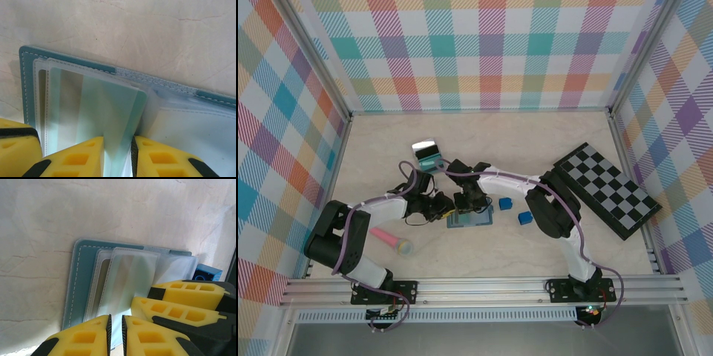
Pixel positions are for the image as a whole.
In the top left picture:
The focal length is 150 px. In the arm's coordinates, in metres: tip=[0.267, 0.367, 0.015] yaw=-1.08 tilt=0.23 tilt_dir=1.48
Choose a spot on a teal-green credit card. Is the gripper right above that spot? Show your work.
Teal-green credit card: pixel (136, 108)
Going straight down, the gripper lands at: (118, 143)
Error right in the image ≈ 0.011 m
Error up in the image ≈ 0.028 m
Image right, in the arm's axes = (cos(yaw), sin(yaw)) = (cos(-1.08), sin(-1.08)) = (0.471, -0.882)
Image up, in the arm's axes = (-sin(yaw), cos(yaw)) = (0.882, 0.471)
Move = error right * image right + error up * image up = 0.011 * (0.471, -0.882) + 0.028 * (0.882, 0.471) = (0.030, 0.003) m
Target = tip + move = (0.267, 0.367) + (0.030, 0.003) = (0.297, 0.370) m
Distance to move = sqrt(0.030^2 + 0.003^2) = 0.030 m
Lined up (within 0.02 m)? 0.030 >= 0.02, so no
